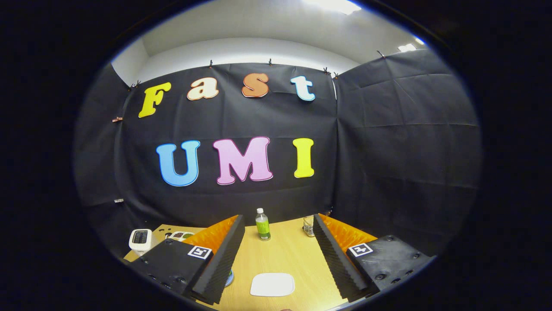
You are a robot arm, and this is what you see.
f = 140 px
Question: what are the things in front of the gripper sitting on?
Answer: a light wooden table

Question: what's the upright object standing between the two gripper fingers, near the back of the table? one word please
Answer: bottle

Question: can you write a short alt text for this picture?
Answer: a fisheye view of a gripper over a table, with colorful letters on a dark backdrop behind it.

Question: Which one's nearer, the surface at column 189, row 218 or the small bottle located at column 262, row 224?
Answer: The small bottle located at column 262, row 224.

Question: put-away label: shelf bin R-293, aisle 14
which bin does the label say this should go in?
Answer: it should go in bin R-293.

